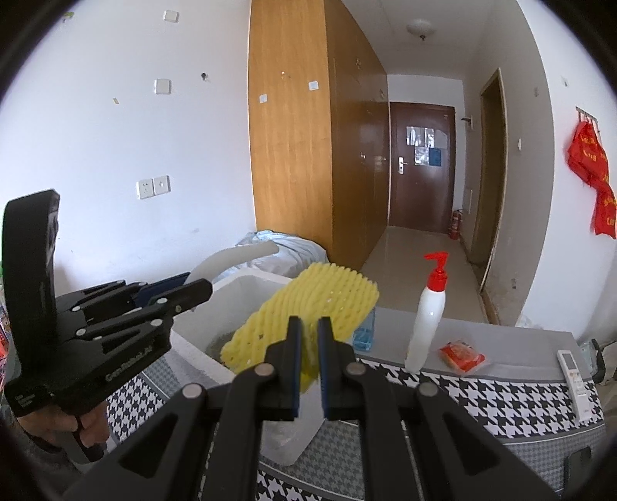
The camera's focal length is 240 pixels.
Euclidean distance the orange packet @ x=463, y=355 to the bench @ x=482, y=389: 2.9 in
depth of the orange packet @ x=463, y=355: 12.4 in
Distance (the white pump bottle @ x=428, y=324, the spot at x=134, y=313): 13.0 in
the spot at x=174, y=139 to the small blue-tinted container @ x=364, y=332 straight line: 47.2 in
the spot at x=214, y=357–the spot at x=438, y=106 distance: 154.7 in
